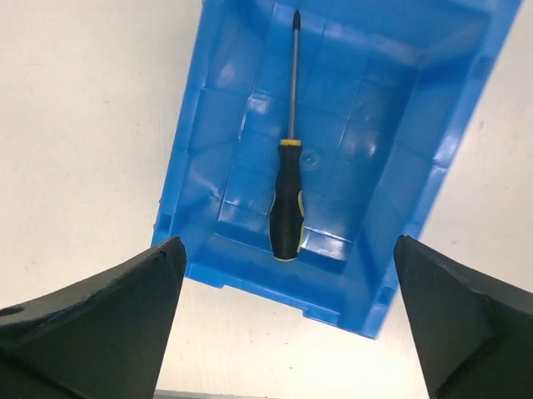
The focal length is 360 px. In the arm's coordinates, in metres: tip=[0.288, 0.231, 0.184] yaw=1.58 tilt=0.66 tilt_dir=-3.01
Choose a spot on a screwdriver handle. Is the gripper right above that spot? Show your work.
Screwdriver handle: at (287, 205)
Spot straight below the gripper: (312, 181)
Offset right in the image ≈ -0.019 m
Offset up in the image ≈ -0.017 m
Image right, in the arm's axes = (cos(yaw), sin(yaw)) = (cos(1.58), sin(1.58)) = (-0.009, 1.000)
Image up, in the arm's axes = (-sin(yaw), cos(yaw)) = (-1.000, -0.009)
Move = offset right · image right + offset up · image up = -0.019 · (-0.009, 1.000) + (-0.017) · (-1.000, -0.009) = (0.017, -0.019) m
Target = tip + move = (0.288, 0.231) + (0.017, -0.019) = (0.305, 0.212) m
Distance to move = √(0.017² + (-0.019)²) = 0.025 m
Lined up (within 0.02 m)? 0.025 ≥ 0.02, so no
